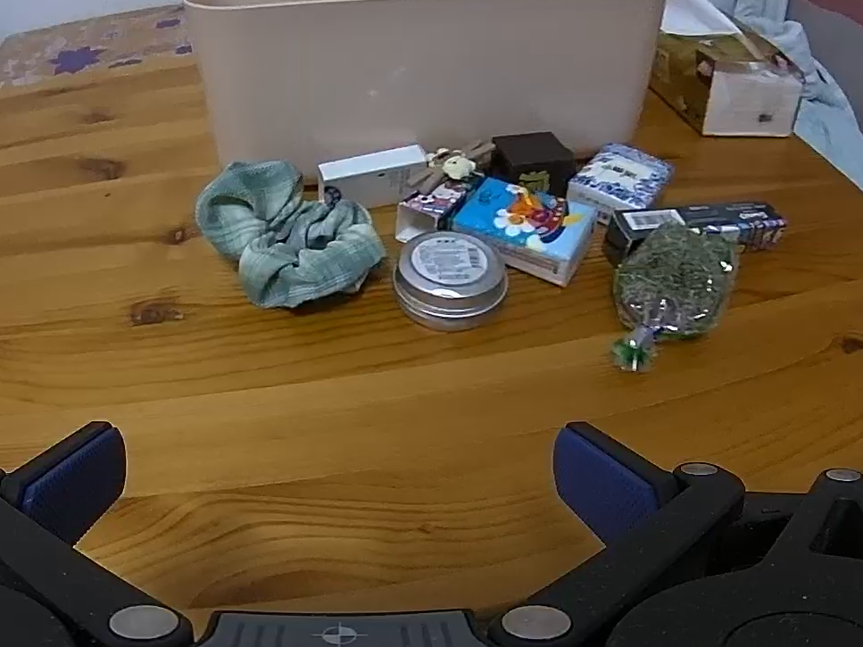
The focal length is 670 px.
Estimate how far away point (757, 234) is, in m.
0.321
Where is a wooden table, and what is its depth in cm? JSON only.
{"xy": [76, 346], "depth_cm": 29.9}
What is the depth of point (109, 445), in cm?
12.8
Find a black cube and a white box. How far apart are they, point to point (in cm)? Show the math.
Black cube: pixel (533, 159), depth ≈ 35.7 cm
White box: pixel (370, 175), depth ≈ 35.7 cm
Difference across the image ≈ 9.2 cm
Depth difference = 35.7 − 35.7 = 0.0 cm
Total distance = √(difference across the image² + depth difference²) = √(9.2² + 0.0²) = 9.2 cm
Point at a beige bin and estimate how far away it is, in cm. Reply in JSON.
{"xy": [424, 52], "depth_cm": 33.4}
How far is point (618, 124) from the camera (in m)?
0.389
